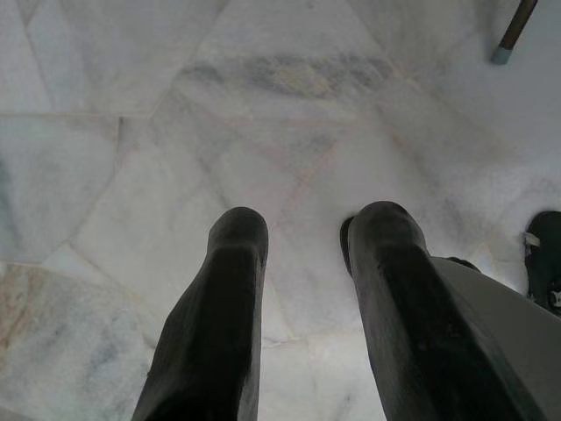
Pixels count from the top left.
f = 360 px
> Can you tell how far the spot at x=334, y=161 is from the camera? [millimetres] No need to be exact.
582mm
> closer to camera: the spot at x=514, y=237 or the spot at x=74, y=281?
The spot at x=514, y=237
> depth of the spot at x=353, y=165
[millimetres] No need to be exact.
579mm
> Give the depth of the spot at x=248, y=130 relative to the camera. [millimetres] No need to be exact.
599mm
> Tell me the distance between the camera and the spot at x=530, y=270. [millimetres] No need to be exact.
548mm
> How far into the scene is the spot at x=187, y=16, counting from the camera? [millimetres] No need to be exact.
606mm
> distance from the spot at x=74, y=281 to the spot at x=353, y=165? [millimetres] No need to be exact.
536mm
